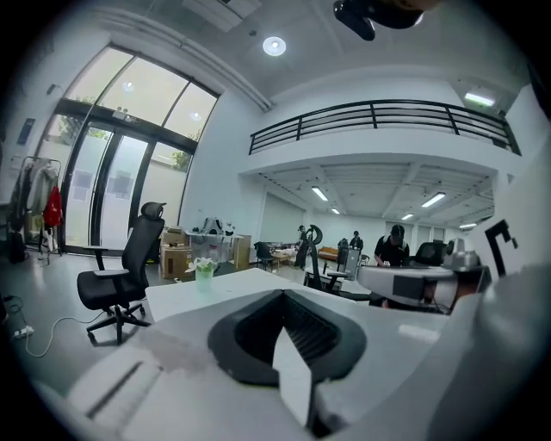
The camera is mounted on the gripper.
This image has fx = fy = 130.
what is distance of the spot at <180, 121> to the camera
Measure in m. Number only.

2.03

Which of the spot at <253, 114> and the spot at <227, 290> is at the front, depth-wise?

spot at <227, 290>

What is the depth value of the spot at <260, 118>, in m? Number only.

3.37

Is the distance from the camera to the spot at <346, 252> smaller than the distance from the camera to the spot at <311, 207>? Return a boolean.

True

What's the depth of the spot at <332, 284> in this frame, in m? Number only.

1.36

